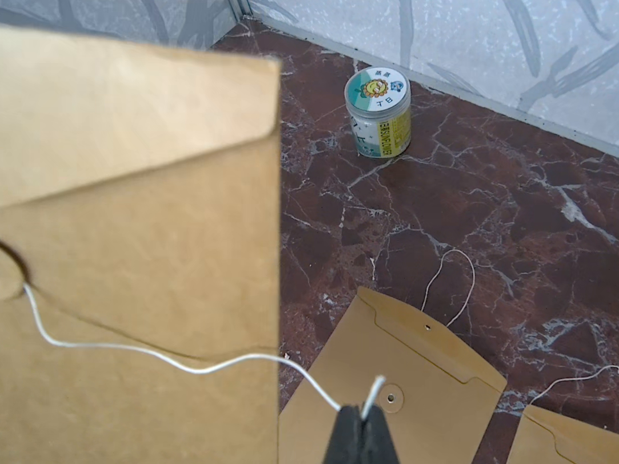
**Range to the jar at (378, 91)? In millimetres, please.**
Around 487mm.

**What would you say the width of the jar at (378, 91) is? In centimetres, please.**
I'd say 7.7cm.

